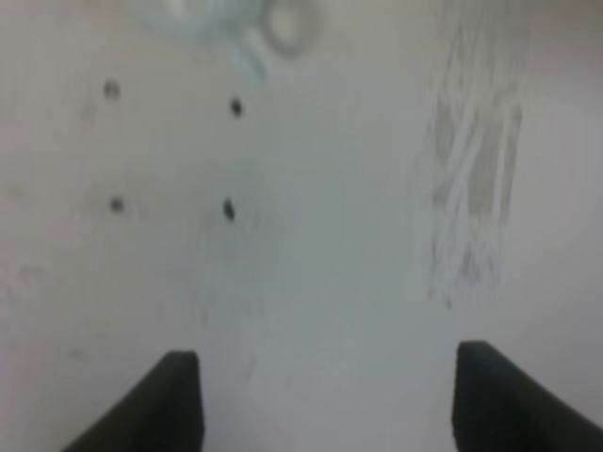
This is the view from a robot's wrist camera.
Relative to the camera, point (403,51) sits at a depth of 31.7cm.
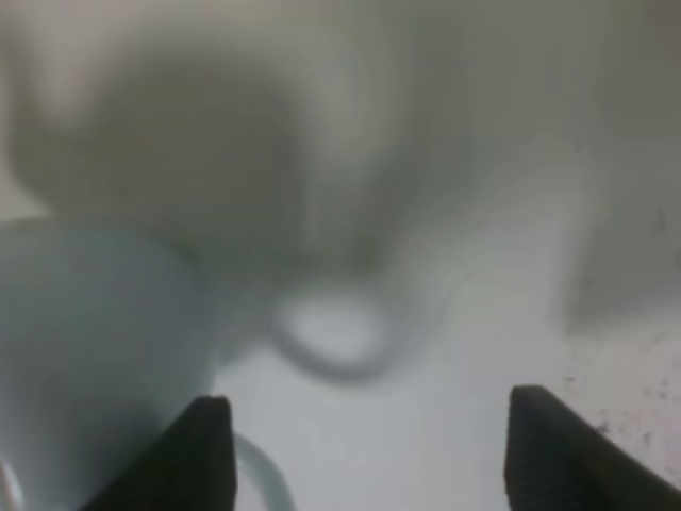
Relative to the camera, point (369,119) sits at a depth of 14.7cm.
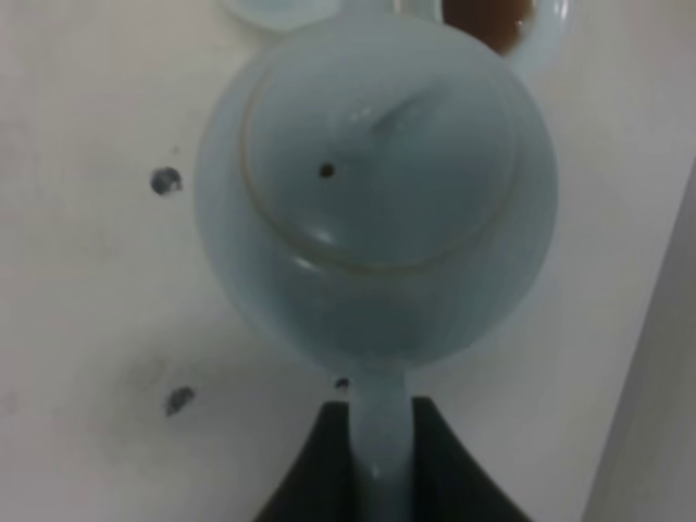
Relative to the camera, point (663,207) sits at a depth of 34.6cm.
